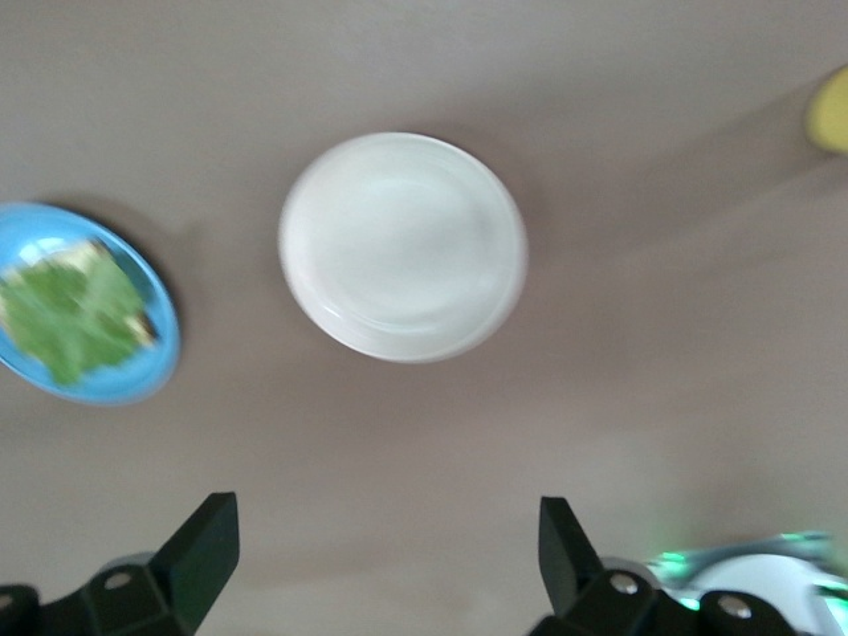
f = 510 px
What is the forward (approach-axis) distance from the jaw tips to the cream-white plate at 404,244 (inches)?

11.4 in

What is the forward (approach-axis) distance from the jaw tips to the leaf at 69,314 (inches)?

12.3 in

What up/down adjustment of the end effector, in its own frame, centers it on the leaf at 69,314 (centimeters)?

Up 2.9 cm

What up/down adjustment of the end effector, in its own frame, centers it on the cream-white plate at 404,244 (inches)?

Up 3.6 in

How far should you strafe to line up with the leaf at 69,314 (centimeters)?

Left 31.5 cm

